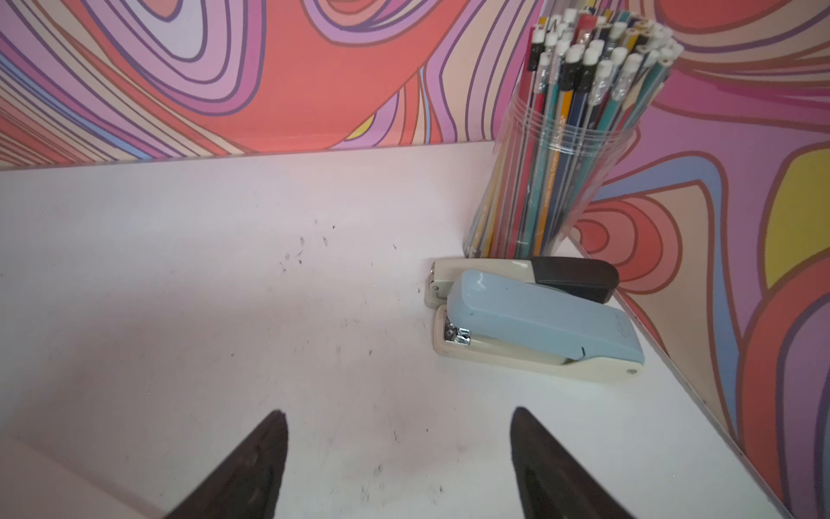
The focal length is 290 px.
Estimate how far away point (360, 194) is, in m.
0.366
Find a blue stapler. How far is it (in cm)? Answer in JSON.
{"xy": [505, 321], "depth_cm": 20.2}
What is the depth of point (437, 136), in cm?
47.8
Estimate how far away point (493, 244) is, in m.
0.265
